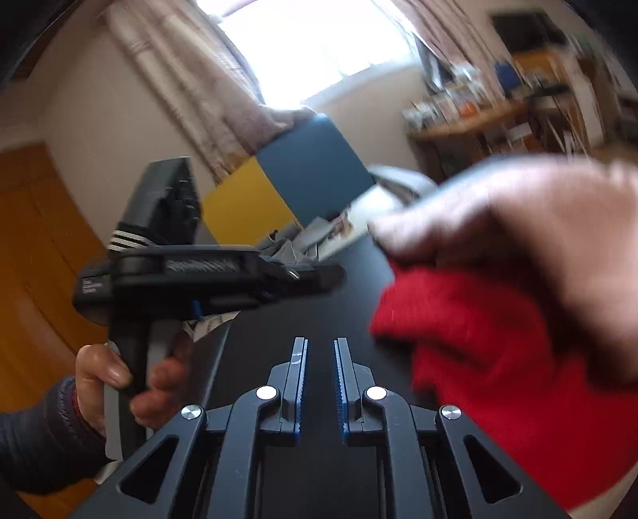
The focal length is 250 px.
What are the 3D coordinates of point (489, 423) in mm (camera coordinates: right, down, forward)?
(136, 115, 133)

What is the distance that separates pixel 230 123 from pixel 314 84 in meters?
0.564

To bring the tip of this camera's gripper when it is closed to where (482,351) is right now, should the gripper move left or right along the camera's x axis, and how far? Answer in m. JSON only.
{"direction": "right", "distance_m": 0.140}

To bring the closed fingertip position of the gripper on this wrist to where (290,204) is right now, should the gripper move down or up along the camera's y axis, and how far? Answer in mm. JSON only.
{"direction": "up", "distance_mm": 364}

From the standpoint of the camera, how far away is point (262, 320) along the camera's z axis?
541 millimetres

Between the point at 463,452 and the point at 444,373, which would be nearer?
the point at 463,452

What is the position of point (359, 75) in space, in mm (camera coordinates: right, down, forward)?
(243, -1172, 1057)

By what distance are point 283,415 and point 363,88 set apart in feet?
5.044

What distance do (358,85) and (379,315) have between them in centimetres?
139.6

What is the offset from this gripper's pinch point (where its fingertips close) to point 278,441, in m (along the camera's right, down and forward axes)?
(-0.013, 0.015, -0.064)

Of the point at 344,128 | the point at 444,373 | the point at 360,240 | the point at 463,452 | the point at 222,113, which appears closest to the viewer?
the point at 463,452

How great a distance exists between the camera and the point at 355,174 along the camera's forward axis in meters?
1.014

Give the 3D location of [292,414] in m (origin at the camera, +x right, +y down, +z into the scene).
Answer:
(-0.008, 0.044, 0.071)

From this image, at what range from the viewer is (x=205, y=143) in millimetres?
1056

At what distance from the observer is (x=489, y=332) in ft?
0.563

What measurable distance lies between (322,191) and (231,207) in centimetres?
43.9

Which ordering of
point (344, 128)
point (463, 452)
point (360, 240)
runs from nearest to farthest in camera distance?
point (463, 452) < point (360, 240) < point (344, 128)

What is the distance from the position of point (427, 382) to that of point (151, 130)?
170.8 centimetres

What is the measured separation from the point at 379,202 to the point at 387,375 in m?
0.736

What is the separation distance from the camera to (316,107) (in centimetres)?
113.3

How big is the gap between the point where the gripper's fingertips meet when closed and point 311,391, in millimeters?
203

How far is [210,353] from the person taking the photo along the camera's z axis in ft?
1.927

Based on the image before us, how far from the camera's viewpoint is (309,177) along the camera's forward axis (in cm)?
103.0

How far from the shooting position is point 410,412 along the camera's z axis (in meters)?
0.063

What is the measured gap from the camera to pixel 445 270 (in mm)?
256

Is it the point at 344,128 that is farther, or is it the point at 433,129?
the point at 344,128

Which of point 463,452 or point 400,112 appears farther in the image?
point 400,112
